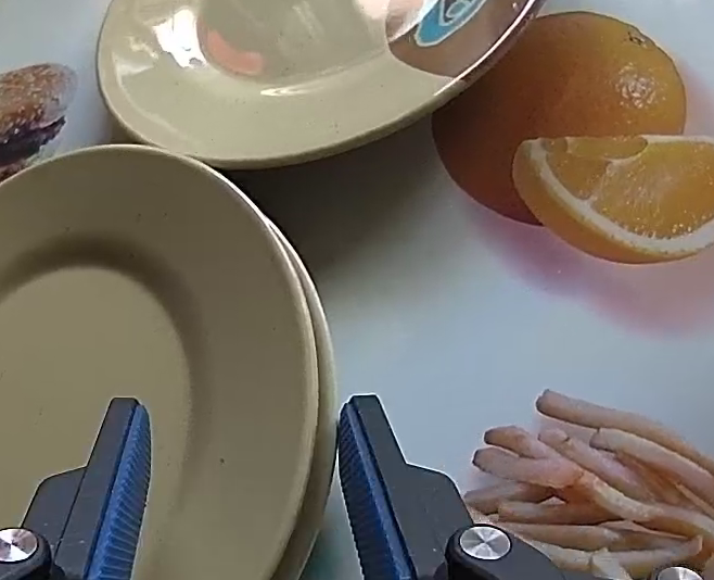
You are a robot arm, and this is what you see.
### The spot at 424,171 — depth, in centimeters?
16.0 cm

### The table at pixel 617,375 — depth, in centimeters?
12.7 cm

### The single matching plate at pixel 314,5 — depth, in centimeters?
18.6 cm

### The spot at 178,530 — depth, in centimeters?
12.5 cm

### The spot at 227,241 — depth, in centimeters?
14.2 cm

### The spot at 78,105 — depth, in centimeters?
21.8 cm

